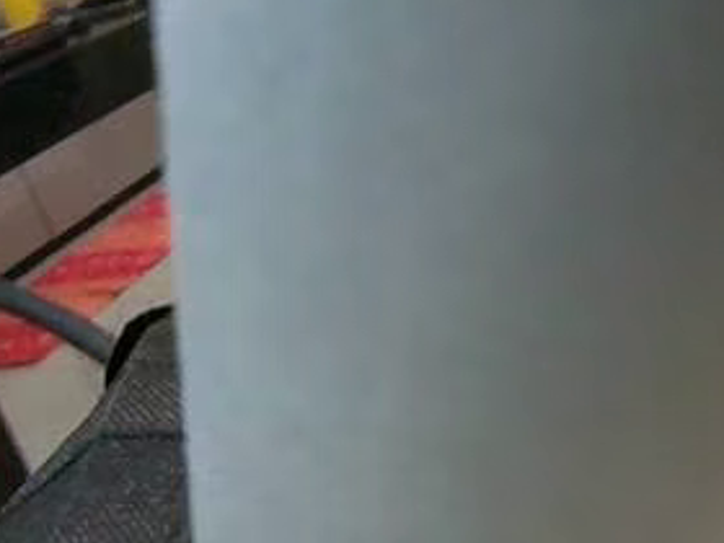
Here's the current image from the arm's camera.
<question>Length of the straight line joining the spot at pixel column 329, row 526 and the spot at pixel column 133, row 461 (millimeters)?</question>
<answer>21 millimeters</answer>
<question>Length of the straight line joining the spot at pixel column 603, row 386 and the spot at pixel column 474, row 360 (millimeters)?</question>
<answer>6 millimeters</answer>
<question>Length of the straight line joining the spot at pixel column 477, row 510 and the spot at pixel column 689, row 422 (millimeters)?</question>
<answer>11 millimeters</answer>
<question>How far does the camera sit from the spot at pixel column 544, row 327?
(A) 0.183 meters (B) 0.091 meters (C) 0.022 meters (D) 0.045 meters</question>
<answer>(D)</answer>
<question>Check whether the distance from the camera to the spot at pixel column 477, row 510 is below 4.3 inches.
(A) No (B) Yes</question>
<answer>(B)</answer>
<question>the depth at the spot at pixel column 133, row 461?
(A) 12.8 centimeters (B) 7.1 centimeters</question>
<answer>(B)</answer>
